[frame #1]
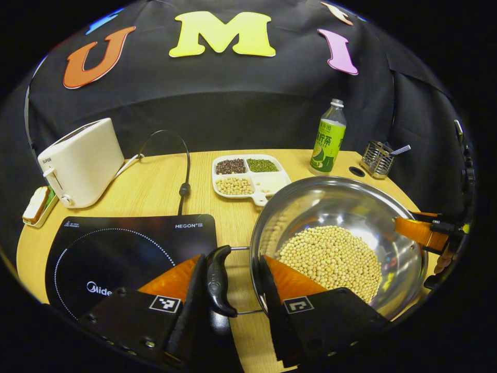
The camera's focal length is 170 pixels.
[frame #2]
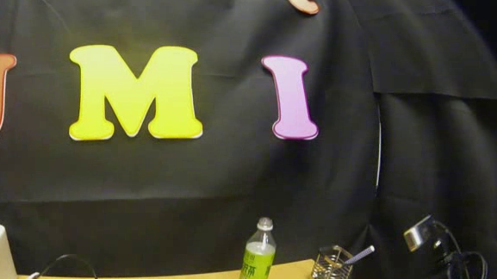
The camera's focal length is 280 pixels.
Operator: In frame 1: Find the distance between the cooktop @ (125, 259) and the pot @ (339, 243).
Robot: 27.6 cm.
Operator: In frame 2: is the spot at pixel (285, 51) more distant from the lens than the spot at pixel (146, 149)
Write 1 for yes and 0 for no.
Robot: 1
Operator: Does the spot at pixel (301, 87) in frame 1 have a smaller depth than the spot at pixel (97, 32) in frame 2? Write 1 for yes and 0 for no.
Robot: 1
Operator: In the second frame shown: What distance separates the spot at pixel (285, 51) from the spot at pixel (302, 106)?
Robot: 19.7 cm.
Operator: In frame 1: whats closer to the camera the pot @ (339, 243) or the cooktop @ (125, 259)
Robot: The cooktop.
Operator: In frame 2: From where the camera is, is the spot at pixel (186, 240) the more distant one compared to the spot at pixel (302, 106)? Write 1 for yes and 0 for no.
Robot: 0
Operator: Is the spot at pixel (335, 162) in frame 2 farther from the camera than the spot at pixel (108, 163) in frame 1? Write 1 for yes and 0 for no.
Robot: 1
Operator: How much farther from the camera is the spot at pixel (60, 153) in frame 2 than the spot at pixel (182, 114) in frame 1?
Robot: 10.3 cm.
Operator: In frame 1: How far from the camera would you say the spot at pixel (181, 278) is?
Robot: 9.5 cm.
